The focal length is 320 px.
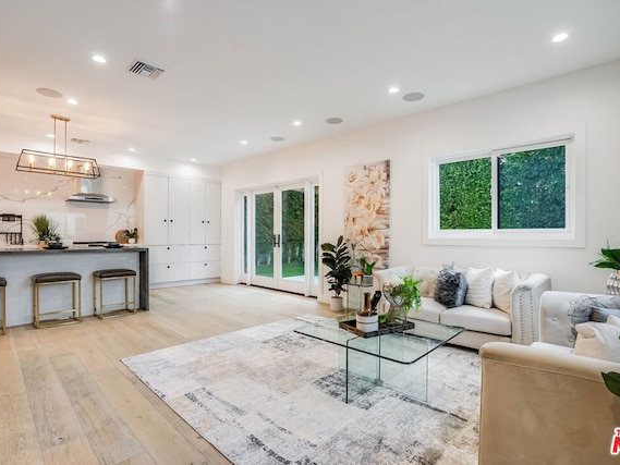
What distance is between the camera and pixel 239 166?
7558 mm

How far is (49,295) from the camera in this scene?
4.48 metres

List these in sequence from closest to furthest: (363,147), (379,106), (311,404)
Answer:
(311,404) < (379,106) < (363,147)

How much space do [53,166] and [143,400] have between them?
14.9 ft

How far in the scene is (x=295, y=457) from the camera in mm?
1747

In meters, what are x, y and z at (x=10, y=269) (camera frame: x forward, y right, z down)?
(4.20, -3.84, 0.47)

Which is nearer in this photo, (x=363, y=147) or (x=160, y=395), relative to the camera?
(x=160, y=395)

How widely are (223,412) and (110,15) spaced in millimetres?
3048

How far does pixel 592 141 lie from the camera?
317cm

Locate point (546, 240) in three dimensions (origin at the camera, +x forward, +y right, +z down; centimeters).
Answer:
(341, 254, 8)

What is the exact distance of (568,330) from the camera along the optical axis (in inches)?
90.3

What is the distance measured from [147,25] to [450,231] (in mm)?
3941

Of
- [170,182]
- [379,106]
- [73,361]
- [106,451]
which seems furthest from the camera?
[170,182]

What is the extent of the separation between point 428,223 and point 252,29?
3.06m

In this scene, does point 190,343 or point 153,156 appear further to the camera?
point 153,156

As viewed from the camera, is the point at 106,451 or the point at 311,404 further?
the point at 311,404

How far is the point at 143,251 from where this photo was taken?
5156mm

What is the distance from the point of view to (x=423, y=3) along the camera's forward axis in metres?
2.33

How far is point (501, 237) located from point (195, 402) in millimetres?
3620

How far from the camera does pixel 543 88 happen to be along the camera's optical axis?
3450 mm

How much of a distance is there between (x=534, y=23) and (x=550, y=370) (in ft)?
8.84

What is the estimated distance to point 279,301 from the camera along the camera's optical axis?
5.74 m

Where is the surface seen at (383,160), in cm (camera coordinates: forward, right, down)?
(476, 108, -106)
